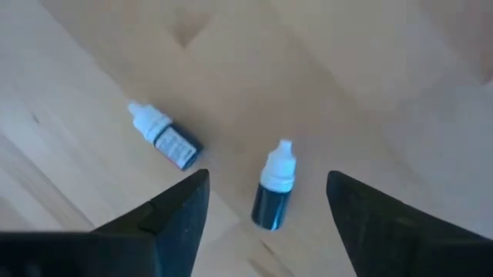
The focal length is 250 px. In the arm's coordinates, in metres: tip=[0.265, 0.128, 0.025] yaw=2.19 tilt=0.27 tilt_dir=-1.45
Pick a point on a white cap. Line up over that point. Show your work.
White cap: at (278, 172)
Where the gripper would land: (275, 165)
Gap right in the picture: about 0.002 m
Gap up in the picture: about -0.003 m
Picture right, in the arm's axes = (cos(yaw), sin(yaw)) = (cos(2.19), sin(2.19)) = (-0.580, 0.814)
Picture up, in the arm's axes = (-sin(yaw), cos(yaw)) = (-0.814, -0.580)
Move = gap right * picture right + gap up * picture up = 0.002 * (-0.580, 0.814) + (-0.003) * (-0.814, -0.580) = (0.001, 0.003) m
New position = tip + move = (0.265, 0.128) + (0.001, 0.003) = (0.266, 0.131) m
Distance to move = sqrt(0.001^2 + 0.003^2) = 0.003 m
Already lined up (within 0.02 m)? 0.003 < 0.02, so yes
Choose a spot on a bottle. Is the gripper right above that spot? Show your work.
Bottle: at (172, 139)
Where the gripper would land: (275, 165)
Gap right in the picture: about -0.055 m
Gap up in the picture: about 0.012 m
Picture right, in the arm's axes = (cos(yaw), sin(yaw)) = (cos(2.19), sin(2.19)) = (-0.580, 0.814)
Picture up, in the arm's axes = (-sin(yaw), cos(yaw)) = (-0.814, -0.580)
Move = gap right * picture right + gap up * picture up = -0.055 * (-0.580, 0.814) + 0.012 * (-0.814, -0.580) = (0.022, -0.052) m
New position = tip + move = (0.265, 0.128) + (0.022, -0.052) = (0.287, 0.076) m
Distance to move = sqrt(0.022^2 + (-0.052)^2) = 0.056 m
Lined up (within 0.02 m)? 0.056 >= 0.02, so no
